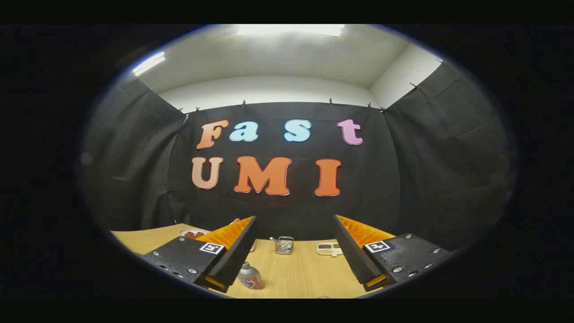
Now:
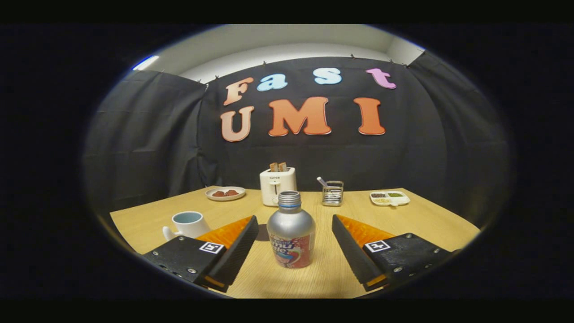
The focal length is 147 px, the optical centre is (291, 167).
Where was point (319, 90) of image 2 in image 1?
[286, 148]
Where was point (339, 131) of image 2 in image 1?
[297, 193]
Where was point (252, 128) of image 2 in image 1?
[219, 180]
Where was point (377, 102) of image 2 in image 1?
[338, 163]
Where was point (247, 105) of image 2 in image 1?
[217, 155]
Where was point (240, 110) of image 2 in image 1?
[210, 159]
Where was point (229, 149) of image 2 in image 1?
[198, 192]
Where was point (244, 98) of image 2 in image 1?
[216, 146]
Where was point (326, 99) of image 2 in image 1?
[290, 161]
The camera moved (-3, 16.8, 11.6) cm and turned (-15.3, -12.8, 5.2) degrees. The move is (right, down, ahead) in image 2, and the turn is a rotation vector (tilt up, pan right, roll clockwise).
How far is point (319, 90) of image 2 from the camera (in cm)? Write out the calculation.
In image 1: (286, 148)
Lens distortion: too large to triangulate
Depth by eye ≈ 83.4 cm
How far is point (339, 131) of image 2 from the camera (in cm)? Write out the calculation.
In image 1: (297, 193)
Lens distortion: too large to triangulate
Depth by eye ≈ 84.3 cm
